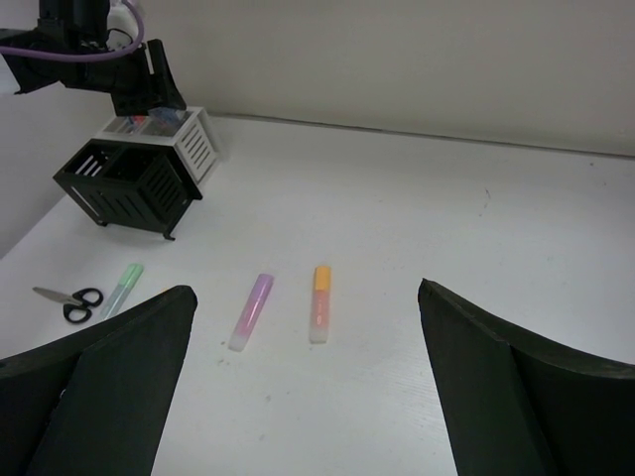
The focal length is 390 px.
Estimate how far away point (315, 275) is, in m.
0.596
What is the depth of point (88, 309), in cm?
63.4
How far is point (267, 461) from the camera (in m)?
0.454
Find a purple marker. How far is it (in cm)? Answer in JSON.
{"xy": [250, 312], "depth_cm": 57.2}
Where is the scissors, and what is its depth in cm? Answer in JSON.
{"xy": [69, 300], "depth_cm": 65.0}
